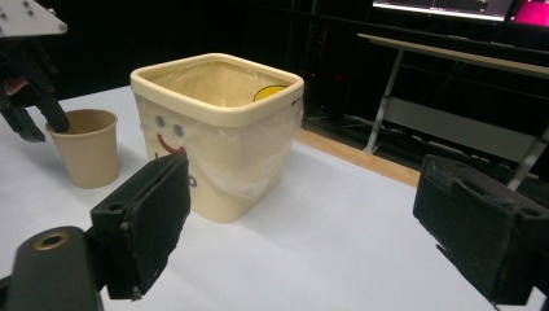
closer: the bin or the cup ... bin
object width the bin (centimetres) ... 18.9
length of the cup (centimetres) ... 9.8
